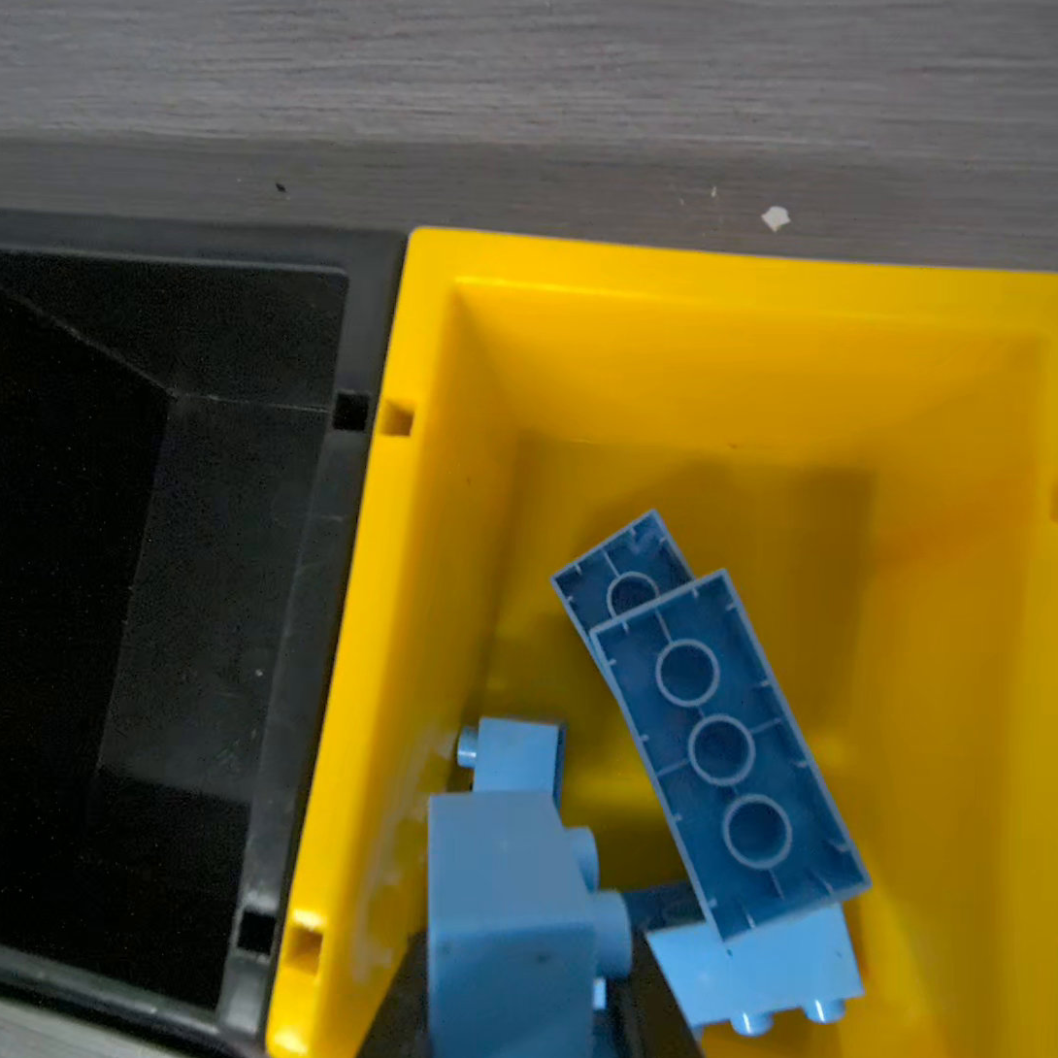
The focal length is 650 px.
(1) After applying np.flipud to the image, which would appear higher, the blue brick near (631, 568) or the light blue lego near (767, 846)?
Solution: the light blue lego
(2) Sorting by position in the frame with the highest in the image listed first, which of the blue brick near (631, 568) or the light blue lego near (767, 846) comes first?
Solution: the blue brick
